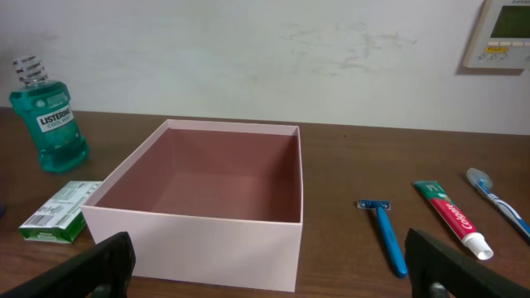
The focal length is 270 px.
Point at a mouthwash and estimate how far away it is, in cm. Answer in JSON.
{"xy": [50, 124], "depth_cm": 40.6}
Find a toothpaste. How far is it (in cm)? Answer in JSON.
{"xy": [451, 219], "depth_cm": 32.8}
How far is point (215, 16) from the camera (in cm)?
53.8
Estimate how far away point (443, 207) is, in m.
0.348
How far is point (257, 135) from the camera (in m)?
0.390
